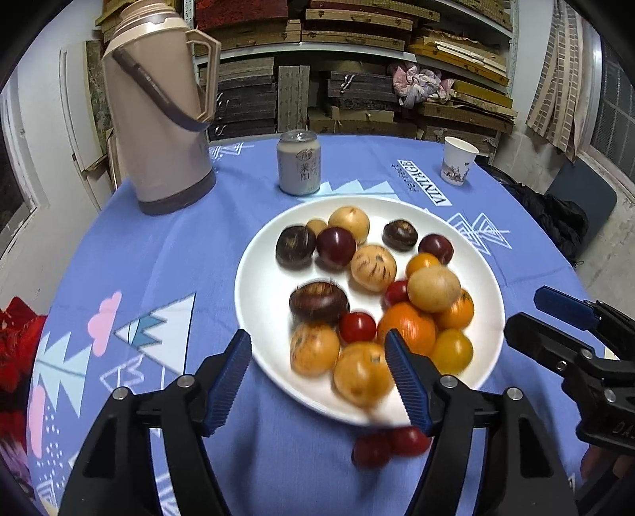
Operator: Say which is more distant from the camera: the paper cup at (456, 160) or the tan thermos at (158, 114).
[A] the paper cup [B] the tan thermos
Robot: [A]
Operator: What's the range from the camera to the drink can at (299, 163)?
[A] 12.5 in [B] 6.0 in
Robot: [A]
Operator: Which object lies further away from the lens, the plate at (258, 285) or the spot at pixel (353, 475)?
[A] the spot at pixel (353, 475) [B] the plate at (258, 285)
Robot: [B]
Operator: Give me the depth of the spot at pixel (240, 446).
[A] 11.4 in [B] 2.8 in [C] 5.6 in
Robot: [C]
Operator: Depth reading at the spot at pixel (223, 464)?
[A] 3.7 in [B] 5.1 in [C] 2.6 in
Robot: [B]
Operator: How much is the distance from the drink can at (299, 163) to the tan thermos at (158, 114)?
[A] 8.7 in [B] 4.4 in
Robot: [A]
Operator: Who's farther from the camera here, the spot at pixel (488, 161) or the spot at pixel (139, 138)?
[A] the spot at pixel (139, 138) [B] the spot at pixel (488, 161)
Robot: [B]
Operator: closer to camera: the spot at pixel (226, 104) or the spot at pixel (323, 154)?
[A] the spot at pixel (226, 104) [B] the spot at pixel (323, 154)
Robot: [B]
